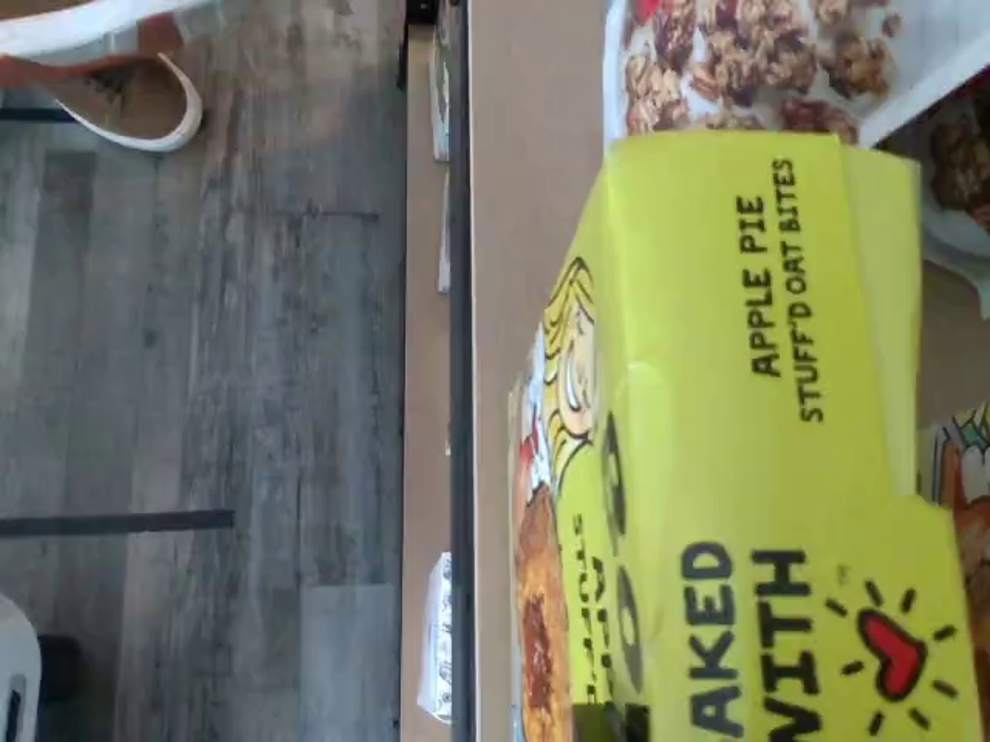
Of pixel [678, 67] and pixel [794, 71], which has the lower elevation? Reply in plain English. The one that's lower is pixel [678, 67].
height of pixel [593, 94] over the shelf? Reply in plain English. Measured up from the shelf, pixel [593, 94] is at 0.0 centimeters.
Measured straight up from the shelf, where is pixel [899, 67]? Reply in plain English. Relative to the shelf, the height of pixel [899, 67] is 11.3 centimeters.
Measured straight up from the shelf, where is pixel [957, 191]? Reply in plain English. Measured up from the shelf, pixel [957, 191] is at 3.4 centimeters.
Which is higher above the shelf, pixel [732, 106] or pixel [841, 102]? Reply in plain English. The one that's higher is pixel [841, 102].
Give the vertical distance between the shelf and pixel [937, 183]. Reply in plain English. Measured up from the shelf, pixel [937, 183] is at 2.8 centimeters.
